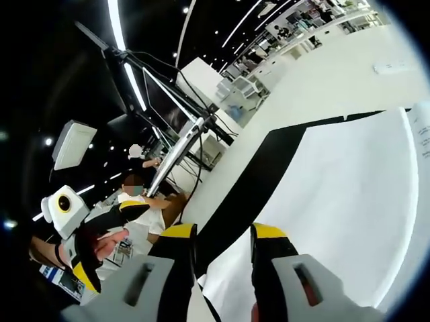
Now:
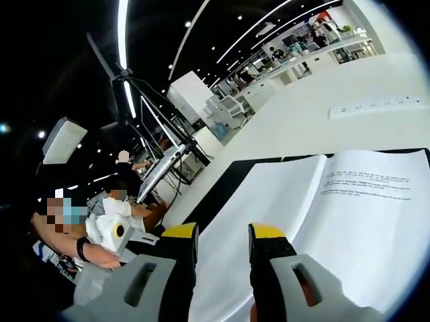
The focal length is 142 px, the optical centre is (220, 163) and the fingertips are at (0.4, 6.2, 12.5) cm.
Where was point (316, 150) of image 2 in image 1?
[380, 106]
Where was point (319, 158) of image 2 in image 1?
[401, 112]
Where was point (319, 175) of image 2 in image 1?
[410, 132]
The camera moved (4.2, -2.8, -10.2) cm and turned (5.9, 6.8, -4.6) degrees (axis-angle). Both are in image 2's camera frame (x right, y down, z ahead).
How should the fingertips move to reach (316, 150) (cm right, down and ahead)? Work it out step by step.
Match in image 1: (380, 106)
Lens distortion: too large to triangulate
Depth ≈ 21.4 cm
Right of the camera ≈ 17.4 cm
Down from the camera ≈ -2.4 cm
Offset = (right, down, depth) - fingertips = (17.4, -2.4, 21.4) - (0.4, 6.2, 12.5) = (17.0, -8.6, 8.9) cm
Between the fingers? no
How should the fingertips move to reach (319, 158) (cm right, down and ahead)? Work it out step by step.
Match in image 1: (401, 112)
Lens distortion: too large to triangulate
Depth ≈ 18.2 cm
Right of the camera ≈ 15.3 cm
Down from the camera ≈ -0.8 cm
Offset = (right, down, depth) - fingertips = (15.3, -0.8, 18.2) - (0.4, 6.2, 12.5) = (14.9, -7.0, 5.7) cm
Between the fingers? no
